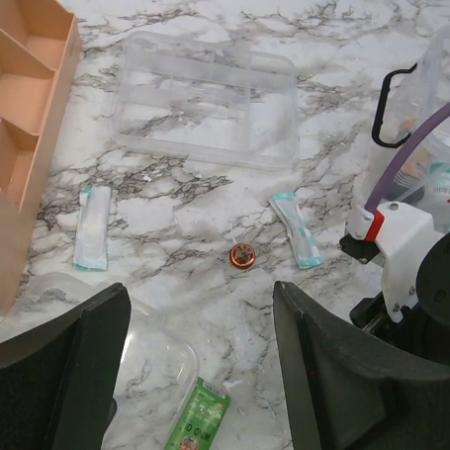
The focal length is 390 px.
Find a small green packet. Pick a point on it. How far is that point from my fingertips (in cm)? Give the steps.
Where the fingertips would meet: at (200, 290), depth ≈ 14.9 cm
Small green packet: at (197, 427), depth ≈ 31.5 cm
Ahead = object depth - fingertip depth = 31.5 - 14.9 = 16.6 cm
Right of the fingertips ≈ -1.1 cm
Down from the fingertips ≈ 13.2 cm
Distance = √(ahead² + right² + down²) = √(16.6² + (-1.1)² + 13.2²) = 21.2 cm
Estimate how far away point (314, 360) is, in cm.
9.0
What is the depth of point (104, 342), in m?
0.12
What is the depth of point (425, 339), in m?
0.25
